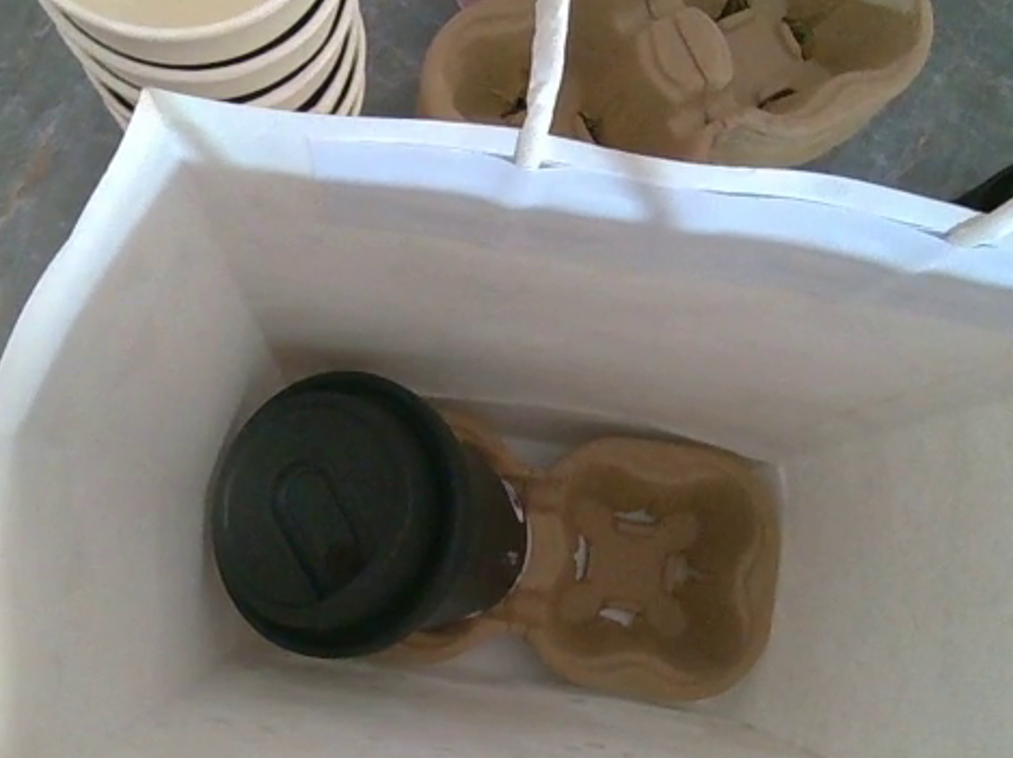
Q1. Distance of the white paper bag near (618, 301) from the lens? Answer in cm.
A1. 19.9 centimeters.

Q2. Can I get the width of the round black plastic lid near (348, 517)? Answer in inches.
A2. 3.1 inches.

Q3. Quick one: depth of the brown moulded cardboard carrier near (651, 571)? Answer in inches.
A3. 15.3 inches.

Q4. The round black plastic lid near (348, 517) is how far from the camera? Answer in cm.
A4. 25.0 centimeters.

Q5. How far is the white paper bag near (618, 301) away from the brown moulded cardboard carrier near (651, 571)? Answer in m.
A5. 0.214 meters.

